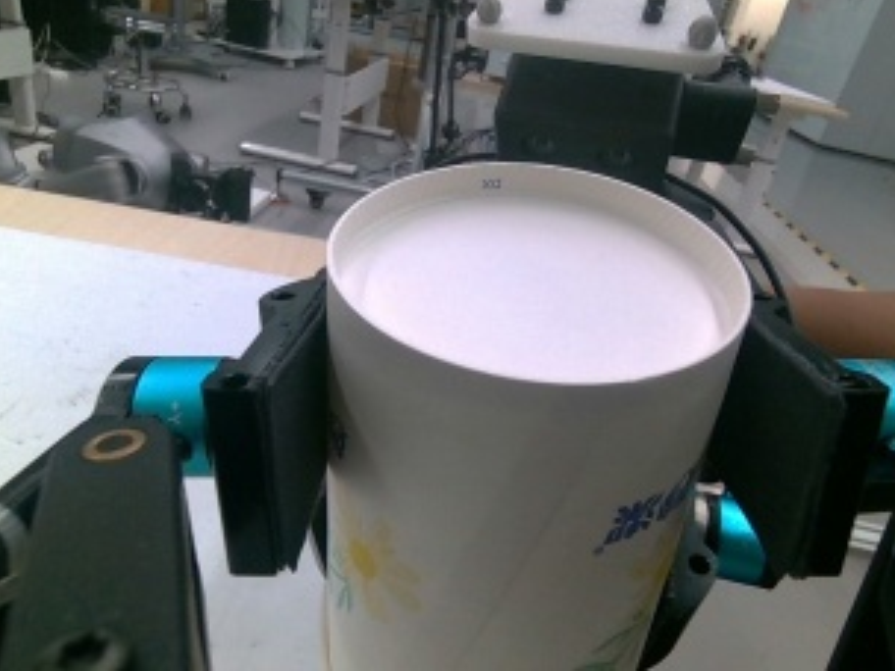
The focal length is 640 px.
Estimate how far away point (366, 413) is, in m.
0.082
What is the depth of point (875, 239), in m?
3.098
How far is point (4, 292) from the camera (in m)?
0.373
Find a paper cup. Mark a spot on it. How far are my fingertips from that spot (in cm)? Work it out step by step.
Where the fingertips would meet: at (510, 359), depth ~ 11.4 cm
Paper cup: at (540, 298), depth ~ 8.6 cm
Ahead = object depth - fingertip depth = 8.6 - 11.4 = -2.8 cm
Right of the fingertips ~ 0.2 cm
Down from the fingertips ~ -1.0 cm
Straight-line distance = sqrt(ahead**2 + right**2 + down**2) = sqrt((-2.8)**2 + 0.2**2 + (-1.0)**2) = 3.0 cm
